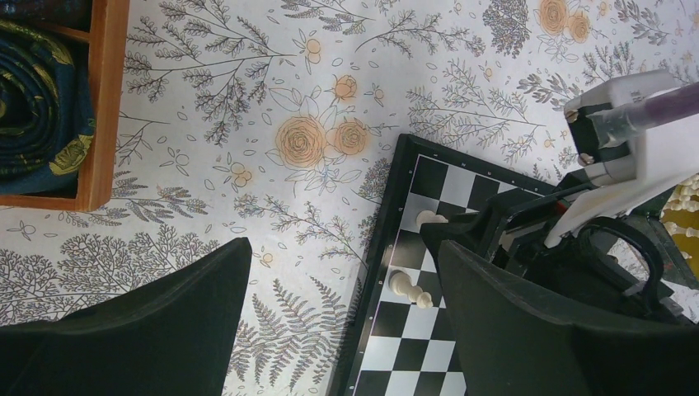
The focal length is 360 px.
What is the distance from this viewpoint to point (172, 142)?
237 millimetres

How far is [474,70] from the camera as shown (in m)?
0.32

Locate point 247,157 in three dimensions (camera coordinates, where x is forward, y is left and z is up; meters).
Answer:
(0.258, 0.075, 0.032)

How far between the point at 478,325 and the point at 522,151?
302 mm

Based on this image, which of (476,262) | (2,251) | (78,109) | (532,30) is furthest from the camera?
(532,30)

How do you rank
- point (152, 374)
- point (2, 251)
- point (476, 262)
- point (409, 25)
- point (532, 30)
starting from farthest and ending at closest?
1. point (532, 30)
2. point (409, 25)
3. point (2, 251)
4. point (476, 262)
5. point (152, 374)

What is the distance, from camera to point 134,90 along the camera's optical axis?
0.736 ft

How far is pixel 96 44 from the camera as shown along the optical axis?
174mm

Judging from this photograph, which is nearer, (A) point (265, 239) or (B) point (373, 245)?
(A) point (265, 239)

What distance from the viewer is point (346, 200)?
0.29 metres

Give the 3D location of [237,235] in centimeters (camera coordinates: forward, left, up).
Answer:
(26.3, 8.4, -2.5)

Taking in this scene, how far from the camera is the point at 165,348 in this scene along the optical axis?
0.08 m

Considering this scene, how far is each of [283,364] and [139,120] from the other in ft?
0.70

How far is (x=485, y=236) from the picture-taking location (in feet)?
0.61

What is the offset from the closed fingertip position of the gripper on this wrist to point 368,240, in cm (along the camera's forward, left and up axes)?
(15.7, -1.7, -1.4)

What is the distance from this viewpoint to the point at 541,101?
1.181ft

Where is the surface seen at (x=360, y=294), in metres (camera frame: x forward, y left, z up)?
(0.311, -0.008, -0.081)

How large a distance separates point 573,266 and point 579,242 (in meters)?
0.01

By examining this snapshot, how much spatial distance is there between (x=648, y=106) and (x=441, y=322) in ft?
0.82

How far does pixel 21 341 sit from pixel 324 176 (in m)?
0.24

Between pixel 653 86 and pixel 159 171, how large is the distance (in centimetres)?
26.8

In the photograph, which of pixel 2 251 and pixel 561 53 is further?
pixel 561 53

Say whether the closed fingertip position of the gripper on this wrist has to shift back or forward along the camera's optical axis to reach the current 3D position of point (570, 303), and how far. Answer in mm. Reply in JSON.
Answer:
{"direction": "back", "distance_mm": 66}

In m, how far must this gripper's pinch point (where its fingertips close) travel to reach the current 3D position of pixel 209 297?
0.06

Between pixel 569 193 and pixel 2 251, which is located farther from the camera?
pixel 2 251

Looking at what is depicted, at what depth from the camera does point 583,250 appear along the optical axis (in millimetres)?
173

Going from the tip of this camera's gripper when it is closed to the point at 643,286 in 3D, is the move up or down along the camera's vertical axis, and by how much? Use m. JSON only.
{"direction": "down", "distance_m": 0.019}
